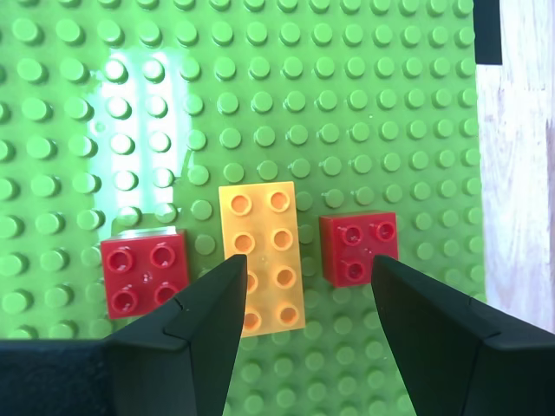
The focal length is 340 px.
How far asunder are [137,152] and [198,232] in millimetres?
45

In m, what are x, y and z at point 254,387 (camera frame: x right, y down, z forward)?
(-0.014, 0.090, 0.170)

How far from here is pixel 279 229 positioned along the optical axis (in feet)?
0.478

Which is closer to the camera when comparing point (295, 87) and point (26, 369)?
point (26, 369)

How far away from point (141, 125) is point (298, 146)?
0.073 meters

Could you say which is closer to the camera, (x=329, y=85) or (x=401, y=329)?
(x=401, y=329)

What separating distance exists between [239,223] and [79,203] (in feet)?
0.237

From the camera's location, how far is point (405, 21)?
0.176 metres

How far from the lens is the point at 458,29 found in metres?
0.181

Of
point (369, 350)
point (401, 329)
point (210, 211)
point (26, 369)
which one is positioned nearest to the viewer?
point (26, 369)

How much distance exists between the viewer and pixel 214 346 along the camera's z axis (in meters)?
0.070

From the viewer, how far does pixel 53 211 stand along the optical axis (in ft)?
0.486

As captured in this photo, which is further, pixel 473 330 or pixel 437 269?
pixel 437 269

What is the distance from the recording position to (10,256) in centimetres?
14.3

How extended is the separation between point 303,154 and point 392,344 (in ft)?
0.333

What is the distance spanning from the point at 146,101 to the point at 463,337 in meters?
0.148

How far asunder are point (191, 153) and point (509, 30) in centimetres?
18.7

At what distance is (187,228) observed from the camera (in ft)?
0.524

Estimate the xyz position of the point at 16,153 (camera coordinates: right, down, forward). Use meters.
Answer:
(-0.113, -0.023, 0.144)

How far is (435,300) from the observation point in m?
0.073

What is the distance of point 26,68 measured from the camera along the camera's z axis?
0.142 metres

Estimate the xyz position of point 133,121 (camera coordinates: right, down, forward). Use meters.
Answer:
(-0.067, -0.039, 0.153)

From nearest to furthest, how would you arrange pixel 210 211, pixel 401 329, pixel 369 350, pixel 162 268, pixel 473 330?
pixel 473 330, pixel 401 329, pixel 162 268, pixel 210 211, pixel 369 350
